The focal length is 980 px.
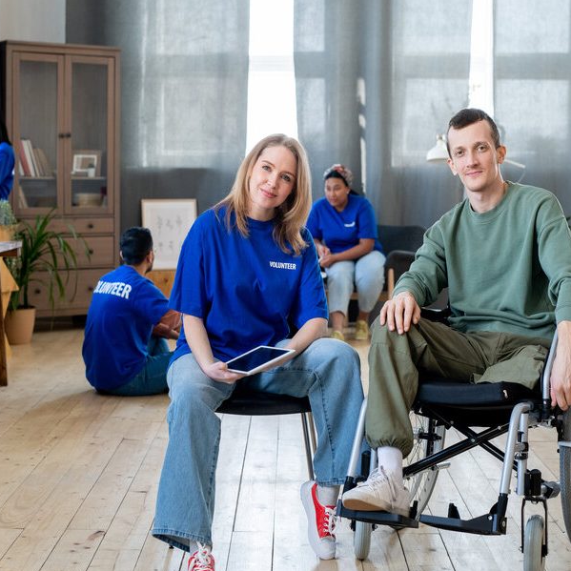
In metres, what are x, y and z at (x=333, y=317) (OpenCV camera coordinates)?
(0.28, 0.19, 5.81)

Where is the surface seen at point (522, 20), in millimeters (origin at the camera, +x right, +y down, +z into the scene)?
(1606, -1793, 6577)

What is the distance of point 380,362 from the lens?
7.00 feet

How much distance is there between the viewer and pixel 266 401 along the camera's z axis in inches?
89.5

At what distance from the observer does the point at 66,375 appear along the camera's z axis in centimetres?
459

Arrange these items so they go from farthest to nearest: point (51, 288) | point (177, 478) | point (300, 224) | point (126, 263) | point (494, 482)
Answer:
1. point (51, 288)
2. point (126, 263)
3. point (494, 482)
4. point (300, 224)
5. point (177, 478)

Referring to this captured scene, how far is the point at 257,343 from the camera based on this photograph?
95.1 inches

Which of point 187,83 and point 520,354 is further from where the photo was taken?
point 187,83

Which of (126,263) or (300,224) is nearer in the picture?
(300,224)

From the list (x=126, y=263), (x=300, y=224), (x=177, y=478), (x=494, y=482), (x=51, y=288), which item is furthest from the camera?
(x=51, y=288)

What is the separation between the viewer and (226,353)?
2.39 m

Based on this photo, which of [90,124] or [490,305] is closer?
[490,305]

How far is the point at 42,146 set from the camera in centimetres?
598

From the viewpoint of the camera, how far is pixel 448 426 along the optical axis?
2.27 m

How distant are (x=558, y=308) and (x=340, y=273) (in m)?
3.72

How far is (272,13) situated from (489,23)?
1480 millimetres

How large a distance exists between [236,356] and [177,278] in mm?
271

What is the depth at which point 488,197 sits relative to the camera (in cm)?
242

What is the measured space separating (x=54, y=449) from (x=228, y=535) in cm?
103

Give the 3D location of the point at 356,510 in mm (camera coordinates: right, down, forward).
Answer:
(149, 467, 2025)

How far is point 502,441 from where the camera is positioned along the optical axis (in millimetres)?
3500

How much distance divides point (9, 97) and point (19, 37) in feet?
1.92

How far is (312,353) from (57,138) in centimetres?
408
